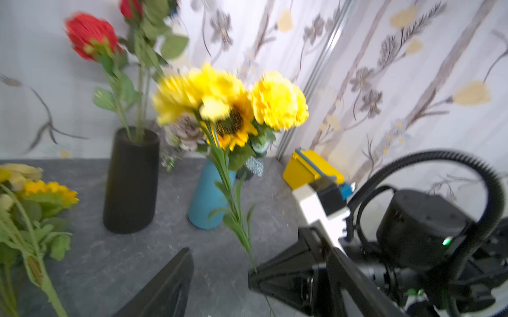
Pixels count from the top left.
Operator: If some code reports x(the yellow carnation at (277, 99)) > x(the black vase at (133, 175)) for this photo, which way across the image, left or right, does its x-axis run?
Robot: Right.
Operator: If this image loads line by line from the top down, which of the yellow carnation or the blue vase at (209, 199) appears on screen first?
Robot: The yellow carnation.
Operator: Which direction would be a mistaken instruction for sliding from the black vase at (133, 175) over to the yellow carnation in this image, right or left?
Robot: Left.
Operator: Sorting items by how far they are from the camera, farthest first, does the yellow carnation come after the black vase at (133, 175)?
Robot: Yes.
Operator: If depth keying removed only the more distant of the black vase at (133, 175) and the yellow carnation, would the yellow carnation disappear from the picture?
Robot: No.
